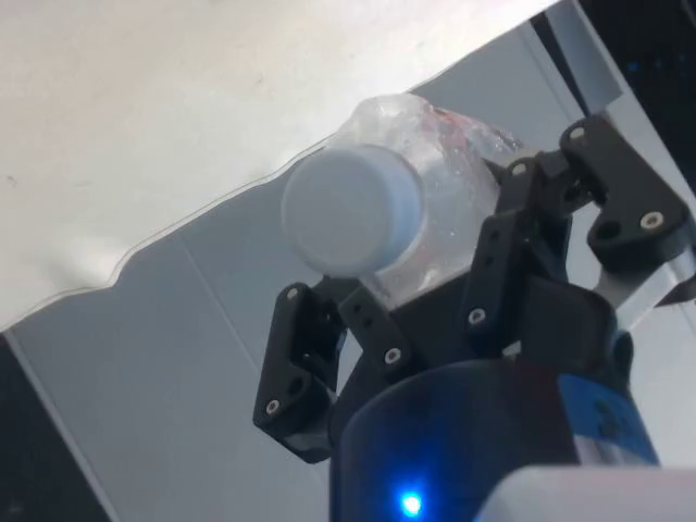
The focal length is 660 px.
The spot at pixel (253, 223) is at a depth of 133 centimetres.
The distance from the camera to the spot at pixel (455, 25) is 56 centimetres.
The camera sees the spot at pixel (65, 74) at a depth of 29 centimetres.
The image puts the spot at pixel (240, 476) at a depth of 135 centimetres.
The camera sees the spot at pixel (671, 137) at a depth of 201 centimetres.
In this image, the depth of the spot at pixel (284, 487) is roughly 135 centimetres.
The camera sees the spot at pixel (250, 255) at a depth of 133 centimetres.
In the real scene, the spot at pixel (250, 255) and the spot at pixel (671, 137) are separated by 140 centimetres, point to point.
